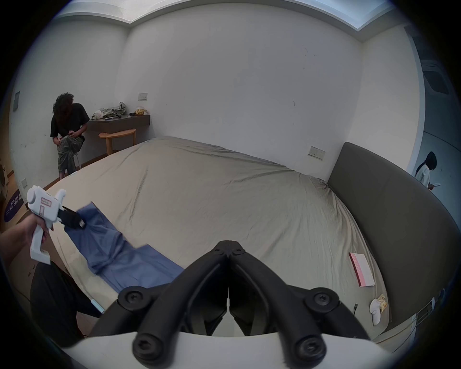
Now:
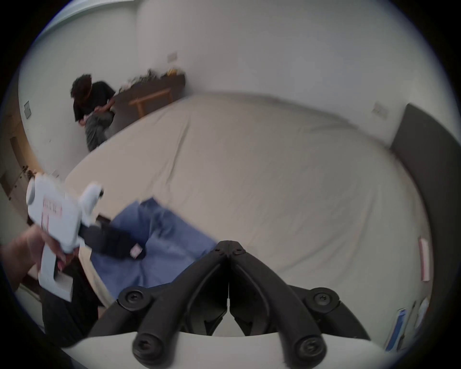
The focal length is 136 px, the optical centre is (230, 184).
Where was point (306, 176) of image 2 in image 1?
[223, 219]
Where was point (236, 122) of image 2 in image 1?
[182, 175]
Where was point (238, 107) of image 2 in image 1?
[187, 159]
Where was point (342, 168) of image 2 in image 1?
[257, 211]
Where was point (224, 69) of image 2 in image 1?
[184, 118]
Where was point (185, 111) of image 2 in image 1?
[145, 157]
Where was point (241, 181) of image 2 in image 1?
[177, 222]
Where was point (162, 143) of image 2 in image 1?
[125, 187]
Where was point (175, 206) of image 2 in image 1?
[135, 236]
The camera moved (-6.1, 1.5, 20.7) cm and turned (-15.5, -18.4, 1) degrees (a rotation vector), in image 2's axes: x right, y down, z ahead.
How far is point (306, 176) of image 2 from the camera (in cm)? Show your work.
Match in image 1: (223, 219)
Lens distortion: too large to triangulate
Depth by eye ≈ 34.8 cm
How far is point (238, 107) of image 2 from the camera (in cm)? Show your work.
Match in image 1: (187, 159)
Lens distortion: too large to triangulate
Depth by eye ≈ 74.1 cm
